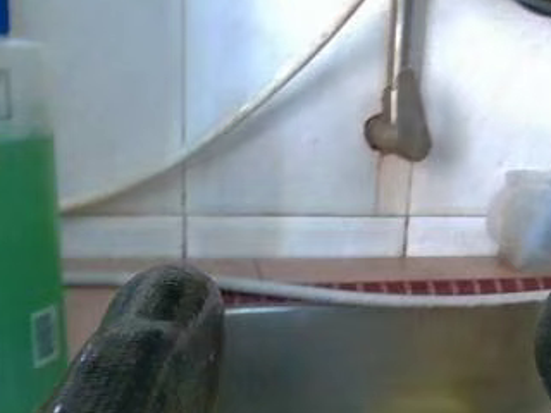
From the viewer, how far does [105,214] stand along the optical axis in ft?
1.80

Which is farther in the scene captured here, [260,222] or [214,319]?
[260,222]

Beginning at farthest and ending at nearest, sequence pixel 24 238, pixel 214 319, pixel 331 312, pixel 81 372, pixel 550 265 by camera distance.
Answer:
pixel 550 265, pixel 331 312, pixel 24 238, pixel 214 319, pixel 81 372

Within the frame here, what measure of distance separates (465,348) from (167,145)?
0.915 ft

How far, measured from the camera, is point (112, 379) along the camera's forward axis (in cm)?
7.0

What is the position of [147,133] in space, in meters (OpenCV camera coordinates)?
(-0.096, -0.055, 0.541)

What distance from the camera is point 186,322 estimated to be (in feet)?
0.27

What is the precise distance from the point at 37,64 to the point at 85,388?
9.92 inches

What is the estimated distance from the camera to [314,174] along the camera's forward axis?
57.0 centimetres

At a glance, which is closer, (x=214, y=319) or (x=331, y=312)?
(x=214, y=319)

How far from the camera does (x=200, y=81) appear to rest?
540mm

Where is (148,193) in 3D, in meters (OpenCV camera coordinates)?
(-0.097, -0.009, 0.551)

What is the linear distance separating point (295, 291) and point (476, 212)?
0.20m

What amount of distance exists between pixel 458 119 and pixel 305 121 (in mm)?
132

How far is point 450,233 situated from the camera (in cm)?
60.0

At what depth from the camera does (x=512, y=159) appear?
0.60 meters

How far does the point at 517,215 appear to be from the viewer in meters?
0.56

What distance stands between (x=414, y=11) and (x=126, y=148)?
0.815ft

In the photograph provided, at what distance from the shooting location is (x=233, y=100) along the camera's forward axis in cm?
54.7

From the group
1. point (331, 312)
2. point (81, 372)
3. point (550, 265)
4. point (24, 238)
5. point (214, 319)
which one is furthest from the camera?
point (550, 265)

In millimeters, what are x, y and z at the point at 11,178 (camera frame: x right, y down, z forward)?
(-105, -11, 289)

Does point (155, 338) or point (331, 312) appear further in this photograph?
point (331, 312)

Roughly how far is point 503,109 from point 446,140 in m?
0.06
